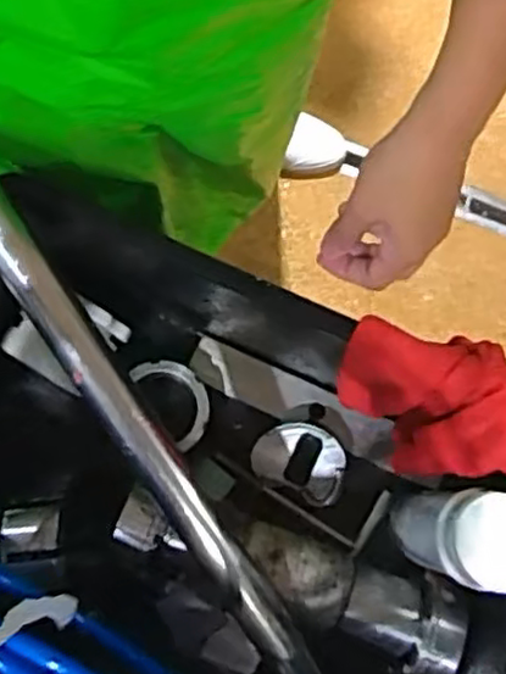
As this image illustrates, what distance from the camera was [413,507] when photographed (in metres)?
0.742

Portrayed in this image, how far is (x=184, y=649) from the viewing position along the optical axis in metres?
0.767

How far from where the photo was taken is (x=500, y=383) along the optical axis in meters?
0.566

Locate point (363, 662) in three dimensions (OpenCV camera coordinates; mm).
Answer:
(97, 284, 761)

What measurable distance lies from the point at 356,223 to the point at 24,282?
0.250m

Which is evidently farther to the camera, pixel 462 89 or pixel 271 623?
pixel 271 623

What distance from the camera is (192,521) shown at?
2.142 ft

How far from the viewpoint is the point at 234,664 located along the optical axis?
776 millimetres

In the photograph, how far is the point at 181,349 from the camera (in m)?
0.831

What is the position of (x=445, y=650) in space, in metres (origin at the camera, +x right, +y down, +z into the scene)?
(0.156, 0.252, 0.702)

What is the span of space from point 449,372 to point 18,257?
0.319 m

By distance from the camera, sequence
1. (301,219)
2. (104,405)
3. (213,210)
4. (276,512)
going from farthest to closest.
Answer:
1. (301,219)
2. (213,210)
3. (276,512)
4. (104,405)

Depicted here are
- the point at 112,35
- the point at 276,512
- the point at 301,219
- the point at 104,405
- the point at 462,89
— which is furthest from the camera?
the point at 301,219

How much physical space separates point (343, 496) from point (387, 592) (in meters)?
0.094

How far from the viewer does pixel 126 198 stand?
69.1 centimetres

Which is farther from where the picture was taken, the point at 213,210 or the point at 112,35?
the point at 213,210

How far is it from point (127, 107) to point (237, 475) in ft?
1.402

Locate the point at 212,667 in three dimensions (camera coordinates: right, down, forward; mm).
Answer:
(-36, 292, 770)

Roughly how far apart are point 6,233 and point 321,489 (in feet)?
1.242

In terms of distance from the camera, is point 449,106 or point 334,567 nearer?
point 449,106

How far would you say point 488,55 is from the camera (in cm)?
40.0

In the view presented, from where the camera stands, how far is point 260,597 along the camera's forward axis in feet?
2.210

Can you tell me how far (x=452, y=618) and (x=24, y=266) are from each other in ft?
1.475
